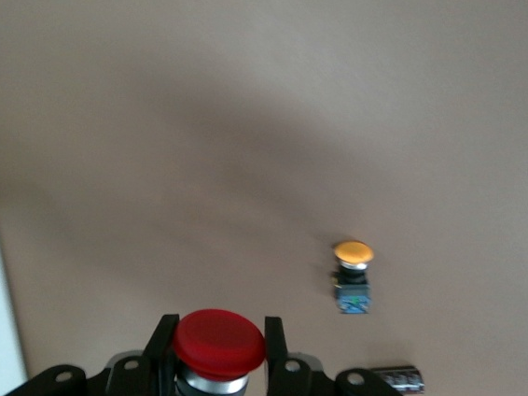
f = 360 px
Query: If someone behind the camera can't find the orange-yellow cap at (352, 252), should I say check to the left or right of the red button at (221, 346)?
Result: right
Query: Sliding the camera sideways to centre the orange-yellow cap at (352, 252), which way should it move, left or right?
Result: right
